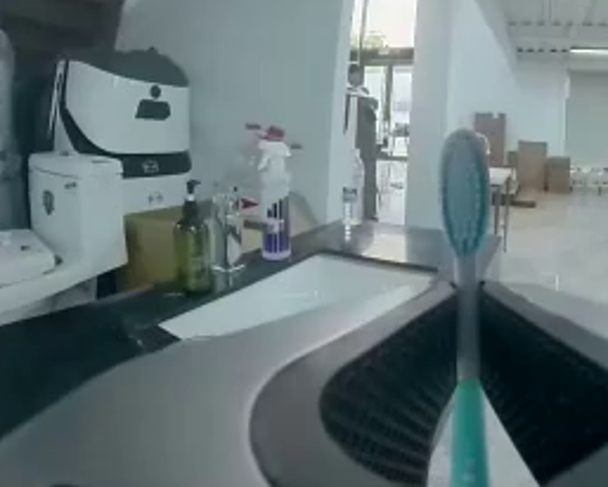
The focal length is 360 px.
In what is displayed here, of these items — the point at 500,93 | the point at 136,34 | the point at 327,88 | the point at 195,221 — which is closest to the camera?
the point at 195,221

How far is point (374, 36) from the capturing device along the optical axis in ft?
12.08

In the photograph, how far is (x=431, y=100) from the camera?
1.89 meters

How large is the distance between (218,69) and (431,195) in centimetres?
134.6

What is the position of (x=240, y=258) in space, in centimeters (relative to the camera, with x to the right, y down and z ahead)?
(-12.9, 3.2, 80.3)

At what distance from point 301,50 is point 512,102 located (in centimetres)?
362.7

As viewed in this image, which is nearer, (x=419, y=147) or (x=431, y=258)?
(x=431, y=258)

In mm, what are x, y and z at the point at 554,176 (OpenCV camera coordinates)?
(3205, -695, 3883)

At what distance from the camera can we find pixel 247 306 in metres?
0.70

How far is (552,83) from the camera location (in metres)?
3.31

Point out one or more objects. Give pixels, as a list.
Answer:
- toothbrush (462, 206)

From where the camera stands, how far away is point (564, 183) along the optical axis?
12.562 feet

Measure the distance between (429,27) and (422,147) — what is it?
0.76 m

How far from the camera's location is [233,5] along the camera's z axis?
1487mm

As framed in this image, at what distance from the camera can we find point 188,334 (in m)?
0.58

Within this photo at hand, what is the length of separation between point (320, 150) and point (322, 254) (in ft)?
2.03

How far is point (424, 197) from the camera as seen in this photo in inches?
81.90

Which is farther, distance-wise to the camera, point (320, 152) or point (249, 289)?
point (320, 152)
